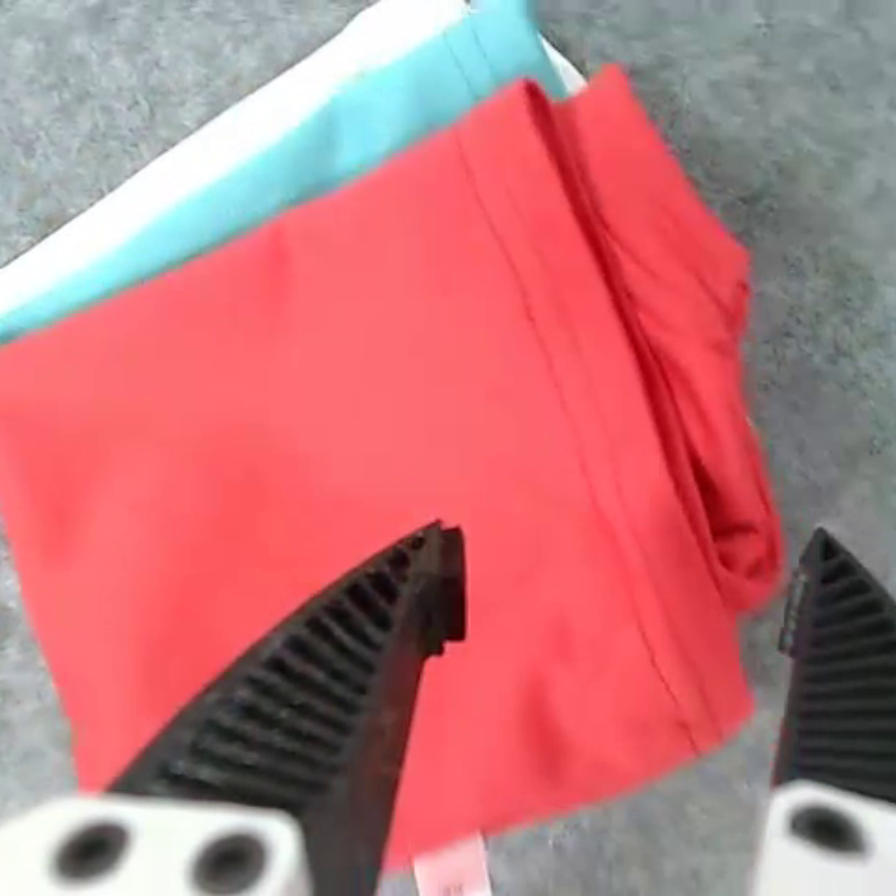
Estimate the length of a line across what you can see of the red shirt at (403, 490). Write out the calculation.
Physical size ≈ 17.8 cm
Endpoints: (29, 610), (740, 384)
Size in pixels = sqrt((740 - 29)^2 + (610 - 384)^2) = 746 px
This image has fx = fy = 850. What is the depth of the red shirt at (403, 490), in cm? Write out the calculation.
Distance from the camera = focal length * physical size / size in pixels = 850 * 17.8 / 746 = 20.3 cm
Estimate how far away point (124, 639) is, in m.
0.203
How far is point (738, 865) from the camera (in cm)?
23.4
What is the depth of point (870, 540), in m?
0.232
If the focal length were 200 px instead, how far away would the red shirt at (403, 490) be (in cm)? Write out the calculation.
Distance from the camera = focal length * physical size / size in pixels = 200 * 17.8 / 746 = 4.8 cm
